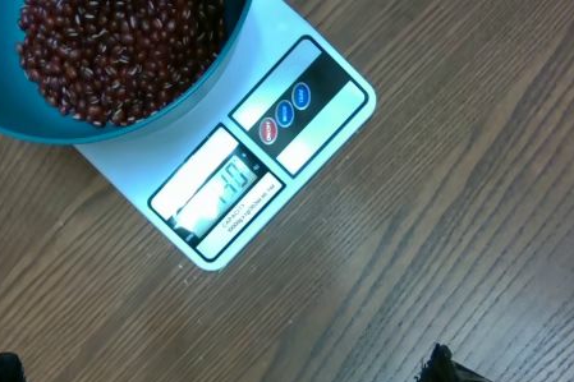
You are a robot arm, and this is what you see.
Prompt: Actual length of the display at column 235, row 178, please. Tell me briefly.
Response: Looks like 53 mm.

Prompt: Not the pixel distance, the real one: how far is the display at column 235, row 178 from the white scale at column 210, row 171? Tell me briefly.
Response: Straight line: 16 mm.

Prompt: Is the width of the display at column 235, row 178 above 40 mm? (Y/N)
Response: N

